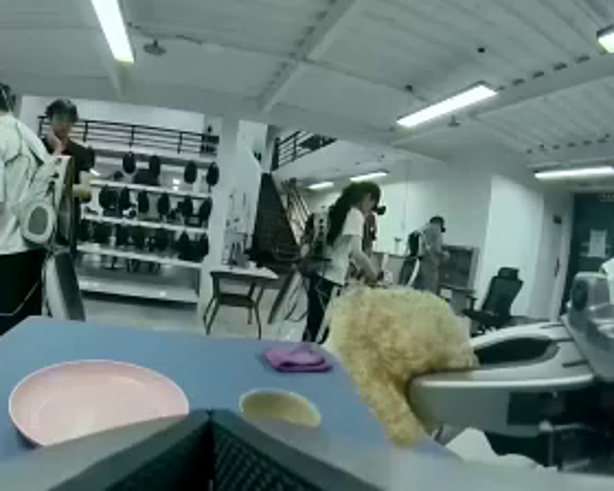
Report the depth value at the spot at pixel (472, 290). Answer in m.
roughly 4.583 meters

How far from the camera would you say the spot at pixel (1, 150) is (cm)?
roughly 83.1 centimeters

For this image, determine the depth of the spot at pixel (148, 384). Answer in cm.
roughly 46.1 centimeters

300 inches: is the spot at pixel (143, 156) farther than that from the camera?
nope

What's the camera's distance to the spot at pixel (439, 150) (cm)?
roughly 496.8 centimeters

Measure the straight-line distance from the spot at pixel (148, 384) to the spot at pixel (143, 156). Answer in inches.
roughly 134.7 inches

